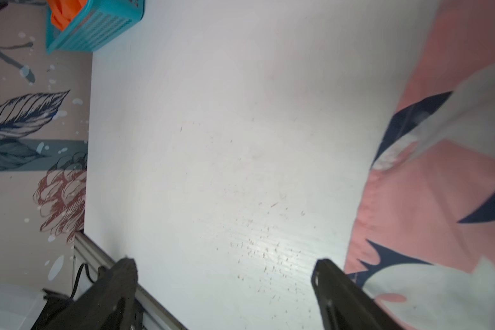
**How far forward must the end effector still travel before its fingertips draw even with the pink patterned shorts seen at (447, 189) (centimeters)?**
6.1 cm more.

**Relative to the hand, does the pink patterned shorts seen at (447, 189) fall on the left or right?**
Pretty sure it's right.

